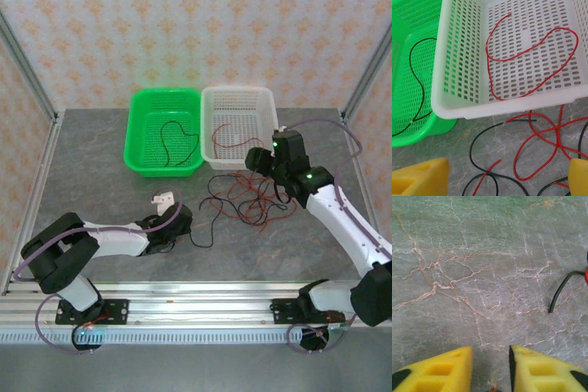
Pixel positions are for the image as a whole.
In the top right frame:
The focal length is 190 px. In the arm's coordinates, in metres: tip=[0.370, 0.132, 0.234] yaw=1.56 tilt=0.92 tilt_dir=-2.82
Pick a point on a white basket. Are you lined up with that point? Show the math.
White basket: at (531, 103)
Where the gripper would land if lowered straight down: (567, 172)
Gap right in the picture ≈ -0.018 m
Gap up in the picture ≈ 0.075 m
Picture right, in the arm's axes = (cos(yaw), sin(yaw)) = (cos(1.56), sin(1.56)) = (0.011, 1.000)
Picture up, in the arm's axes = (-sin(yaw), cos(yaw)) = (-1.000, 0.011)
Move = gap right × picture right + gap up × picture up = -0.018 × (0.011, 1.000) + 0.075 × (-1.000, 0.011) = (-0.075, -0.017) m
Target = tip + move = (0.370, 0.132) + (-0.075, -0.017) = (0.295, 0.115) m
Distance to move = √((-0.075)² + (-0.017)²) = 0.077 m
Lined up (within 0.02 m)? 0.077 ≥ 0.02, so no
